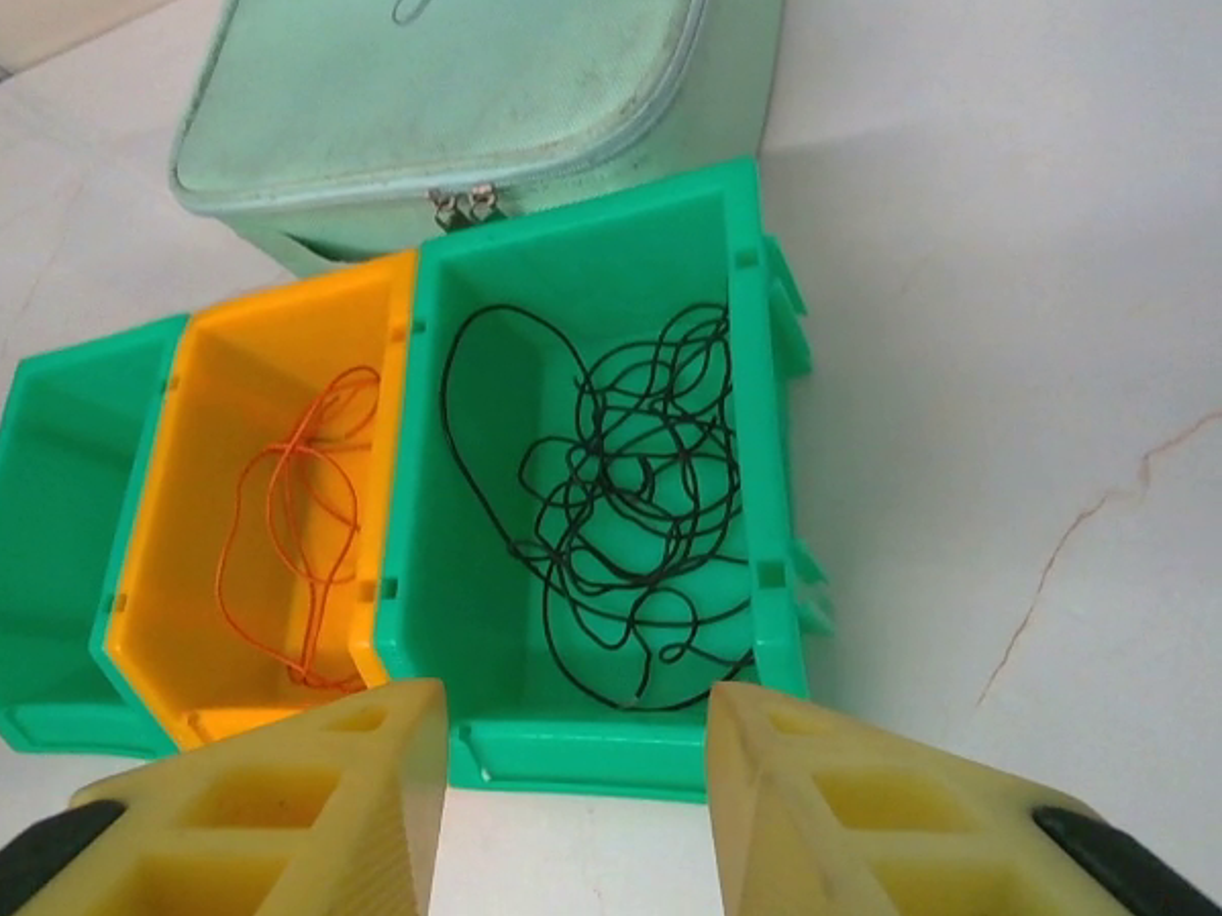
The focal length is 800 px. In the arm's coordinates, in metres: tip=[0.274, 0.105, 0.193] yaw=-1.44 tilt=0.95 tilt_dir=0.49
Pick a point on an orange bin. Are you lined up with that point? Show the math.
Orange bin: pixel (258, 360)
Where the gripper would land if it went straight down: (830, 750)
Gap right in the picture ≈ -0.214 m
Gap up in the picture ≈ 0.156 m
Picture right, in the arm's axes = (cos(yaw), sin(yaw)) = (cos(-1.44), sin(-1.44)) = (0.130, -0.991)
Picture up, in the arm's axes = (-sin(yaw), cos(yaw)) = (0.991, 0.130)
Move = gap right × picture right + gap up × picture up = -0.214 × (0.130, -0.991) + 0.156 × (0.991, 0.130) = (0.127, 0.232) m
Target = tip + move = (0.274, 0.105) + (0.127, 0.232) = (0.401, 0.337) m
Length of the move = √(0.127² + 0.232²) = 0.264 m
Lined up (within 0.02 m)? 0.264 ≥ 0.02, so no
